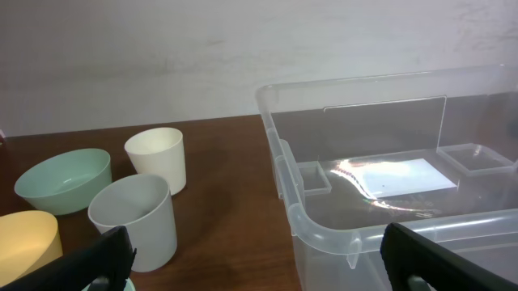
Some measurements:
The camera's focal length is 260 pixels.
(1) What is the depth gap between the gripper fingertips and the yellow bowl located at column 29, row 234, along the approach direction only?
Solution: 15.5 centimetres
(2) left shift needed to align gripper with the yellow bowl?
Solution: yep
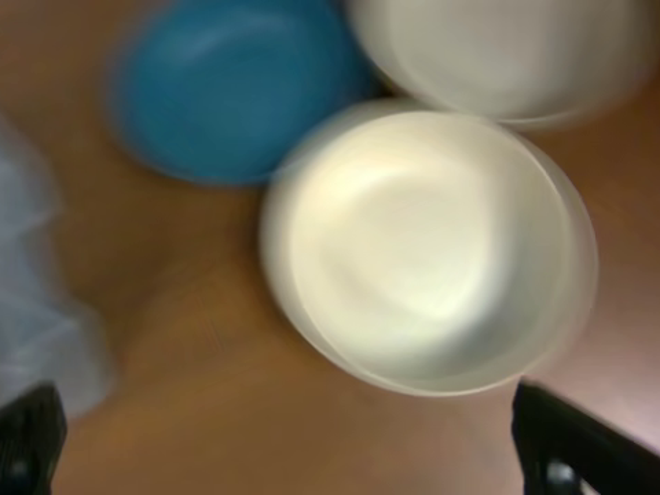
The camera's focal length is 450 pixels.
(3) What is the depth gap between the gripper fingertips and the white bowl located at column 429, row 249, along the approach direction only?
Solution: 24.5 centimetres
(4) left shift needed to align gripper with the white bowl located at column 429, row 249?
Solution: nope
